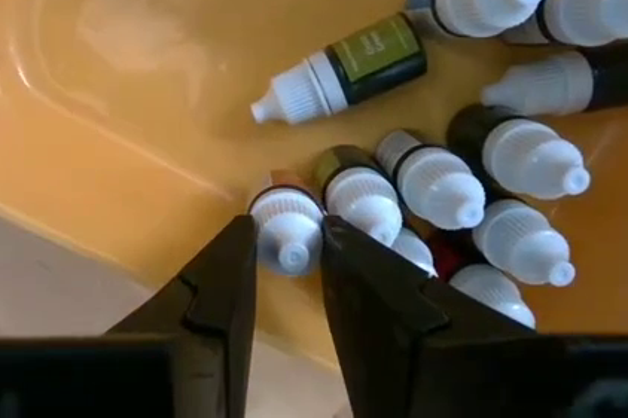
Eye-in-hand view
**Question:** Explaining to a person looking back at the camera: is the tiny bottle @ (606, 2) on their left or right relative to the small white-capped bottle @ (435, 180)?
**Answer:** left

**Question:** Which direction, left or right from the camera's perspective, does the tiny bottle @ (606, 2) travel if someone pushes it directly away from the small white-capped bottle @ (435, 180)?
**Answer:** right

